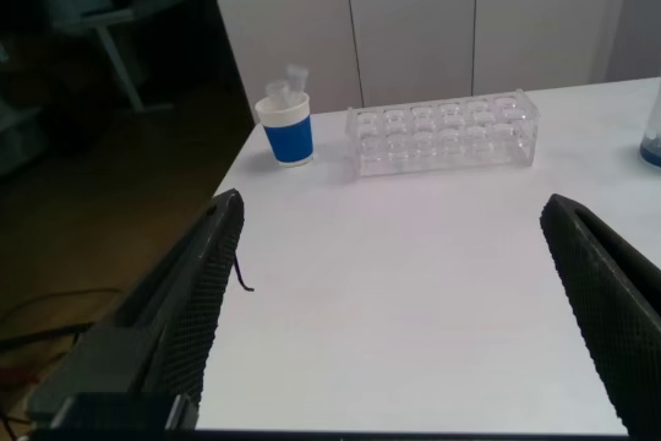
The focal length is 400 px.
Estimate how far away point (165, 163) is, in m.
2.433
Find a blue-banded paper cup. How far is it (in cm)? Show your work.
Location: (287, 123)
Endpoints: (282, 109), (288, 165)
Size in the image = sqrt((288 - 282)^2 + (165 - 109)^2) = 56 px
Physical size ≈ 8.4 cm
Depth = focal length * physical size / size in the image = 400 * 8.4 / 56 = 60.0 cm
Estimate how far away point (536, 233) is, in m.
0.410
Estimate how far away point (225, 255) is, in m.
0.104
